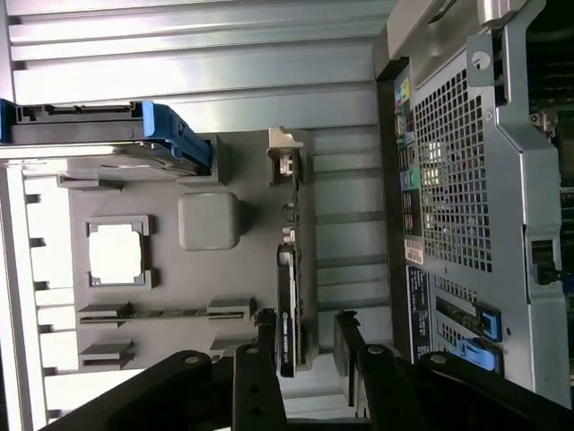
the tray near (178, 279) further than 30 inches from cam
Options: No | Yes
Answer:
No
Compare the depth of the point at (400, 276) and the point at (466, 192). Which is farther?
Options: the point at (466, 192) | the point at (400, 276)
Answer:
the point at (400, 276)
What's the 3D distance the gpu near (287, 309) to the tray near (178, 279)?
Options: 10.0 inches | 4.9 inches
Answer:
4.9 inches
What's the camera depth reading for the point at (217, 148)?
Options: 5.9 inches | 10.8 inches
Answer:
10.8 inches
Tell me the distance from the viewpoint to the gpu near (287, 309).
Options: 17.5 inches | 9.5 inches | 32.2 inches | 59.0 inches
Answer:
9.5 inches
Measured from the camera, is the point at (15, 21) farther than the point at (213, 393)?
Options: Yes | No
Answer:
Yes
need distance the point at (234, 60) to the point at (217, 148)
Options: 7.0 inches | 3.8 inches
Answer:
3.8 inches
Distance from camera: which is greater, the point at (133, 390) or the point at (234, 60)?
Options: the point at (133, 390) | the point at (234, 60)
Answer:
the point at (234, 60)
